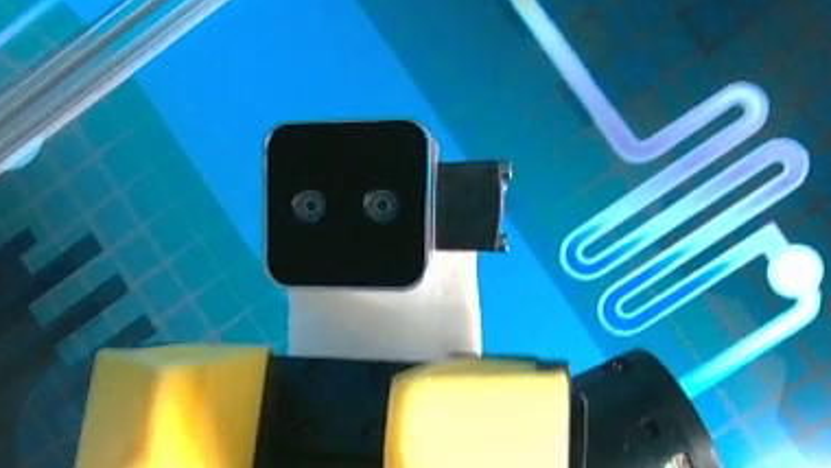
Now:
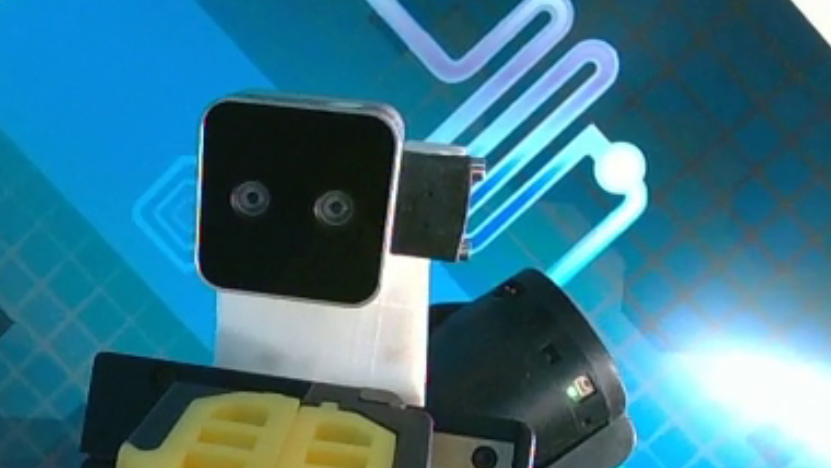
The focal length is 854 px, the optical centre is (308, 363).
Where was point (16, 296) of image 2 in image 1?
[163, 305]
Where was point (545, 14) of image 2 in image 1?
[739, 107]
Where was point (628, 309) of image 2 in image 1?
[784, 416]
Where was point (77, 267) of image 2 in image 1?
[228, 287]
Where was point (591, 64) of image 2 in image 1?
[779, 163]
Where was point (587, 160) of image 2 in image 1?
[761, 259]
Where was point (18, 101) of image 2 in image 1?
[201, 120]
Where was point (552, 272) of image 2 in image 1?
[708, 366]
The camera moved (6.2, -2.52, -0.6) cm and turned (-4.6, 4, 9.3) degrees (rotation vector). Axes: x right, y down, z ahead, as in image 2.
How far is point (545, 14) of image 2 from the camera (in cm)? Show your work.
In image 1: (739, 107)
Lens distortion: small
With the camera's turn undone = (739, 107) rotated by (4.6, -4, -9.3) degrees = (627, -23)
Shift in x = 627 - 545 = 82 px
Pixels from centre = 627 - 308 = 319 px
Depth = (focal length · move right - pixels from centre · move ahead) / shift = (854 · 6.2 - 319 · (-0.6)) / 82 = (5294.8 - (-191.4)) / 82 = 5486.2 / 82 = 66.9 cm
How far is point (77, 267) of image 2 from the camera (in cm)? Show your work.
In image 1: (228, 287)
Lens distortion: small
With the camera's turn undone = (228, 287) rotated by (4.6, -4, -9.3) degrees = (149, 236)
Shift in x = 149 - 77 = 72 px
Pixels from centre = 149 - 308 = -159 px
Depth = (focal length · move right - pixels from centre · move ahead) / shift = (854 · 6.2 - (-159) · (-0.6)) / 72 = (5294.8 - 95.4) / 72 = 5199.4 / 72 = 72.2 cm
